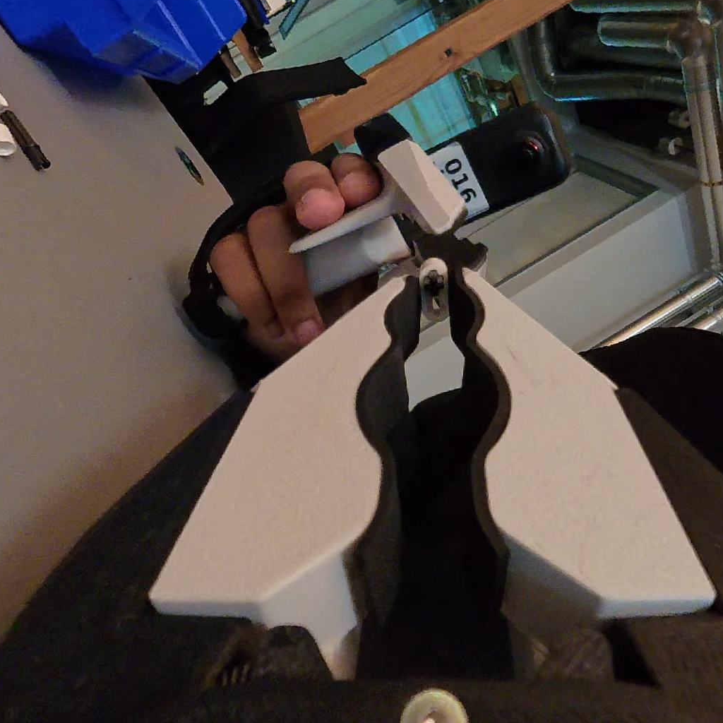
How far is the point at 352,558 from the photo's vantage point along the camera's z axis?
71mm

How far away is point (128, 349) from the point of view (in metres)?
0.22

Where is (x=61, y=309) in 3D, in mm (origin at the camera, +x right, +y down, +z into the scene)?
(-92, -17, 196)

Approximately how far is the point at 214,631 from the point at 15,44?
1.043 ft

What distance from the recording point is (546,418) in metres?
0.09

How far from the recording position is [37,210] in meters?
0.22

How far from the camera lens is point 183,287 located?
1.008ft

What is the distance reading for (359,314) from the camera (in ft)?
0.38

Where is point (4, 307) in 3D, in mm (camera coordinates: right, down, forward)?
(-95, -15, 171)

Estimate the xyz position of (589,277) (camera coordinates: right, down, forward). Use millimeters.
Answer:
(1332, -490, 3105)

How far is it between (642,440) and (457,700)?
0.05 m

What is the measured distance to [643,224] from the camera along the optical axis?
3.01 meters

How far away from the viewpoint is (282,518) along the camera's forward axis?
0.08m

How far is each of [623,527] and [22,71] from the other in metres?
0.32

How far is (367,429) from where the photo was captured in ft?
0.29
